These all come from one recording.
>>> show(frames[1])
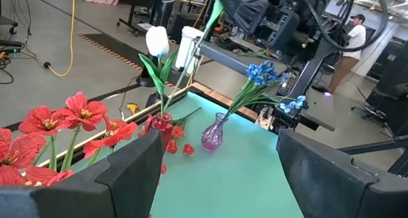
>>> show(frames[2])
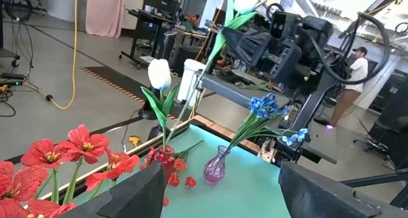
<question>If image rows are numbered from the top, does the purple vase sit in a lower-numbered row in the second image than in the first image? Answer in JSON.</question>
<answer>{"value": "no"}</answer>
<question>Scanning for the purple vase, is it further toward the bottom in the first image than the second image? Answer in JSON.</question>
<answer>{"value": "no"}</answer>
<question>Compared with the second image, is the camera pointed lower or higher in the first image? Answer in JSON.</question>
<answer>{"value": "lower"}</answer>
